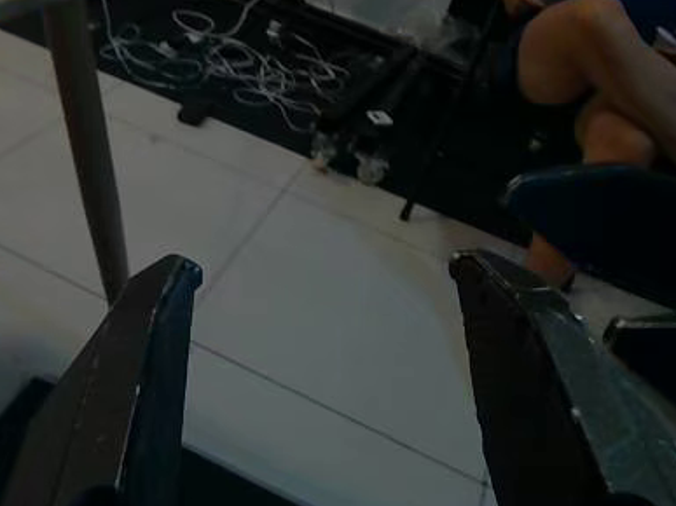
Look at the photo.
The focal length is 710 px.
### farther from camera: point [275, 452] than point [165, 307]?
yes

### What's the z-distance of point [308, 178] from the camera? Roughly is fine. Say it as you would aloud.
one thousand six hundred twenty-six millimetres

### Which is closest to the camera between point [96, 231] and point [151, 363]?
point [151, 363]

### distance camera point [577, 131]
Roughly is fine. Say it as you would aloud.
one thousand two hundred eighty-two millimetres

